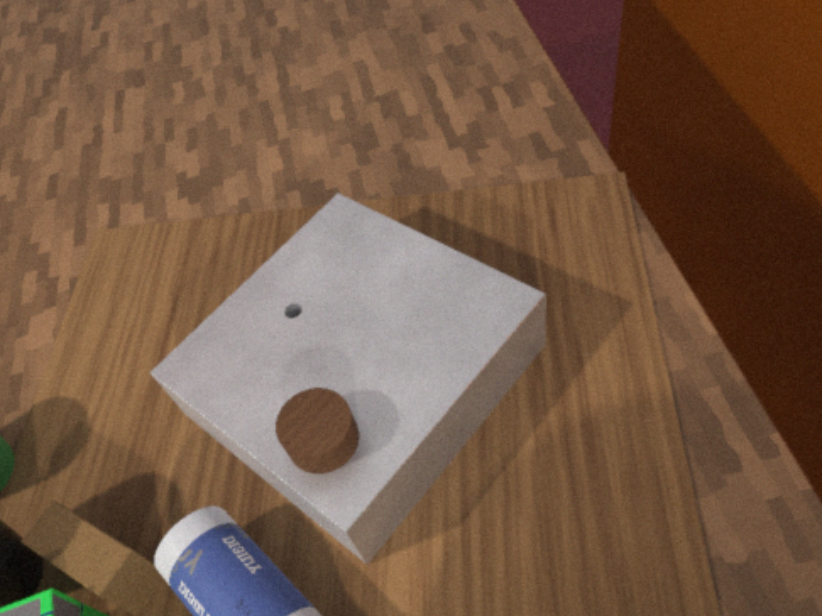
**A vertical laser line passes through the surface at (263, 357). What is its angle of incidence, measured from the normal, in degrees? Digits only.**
0

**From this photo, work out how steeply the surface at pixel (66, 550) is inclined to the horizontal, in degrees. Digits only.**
0

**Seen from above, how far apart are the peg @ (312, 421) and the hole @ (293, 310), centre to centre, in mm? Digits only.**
94

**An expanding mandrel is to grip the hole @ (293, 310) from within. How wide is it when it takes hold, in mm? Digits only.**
12

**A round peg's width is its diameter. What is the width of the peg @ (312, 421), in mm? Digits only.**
41

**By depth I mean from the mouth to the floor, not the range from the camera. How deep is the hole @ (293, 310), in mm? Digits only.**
11

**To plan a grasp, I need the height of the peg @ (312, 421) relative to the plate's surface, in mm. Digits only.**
21

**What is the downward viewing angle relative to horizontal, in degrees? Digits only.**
52

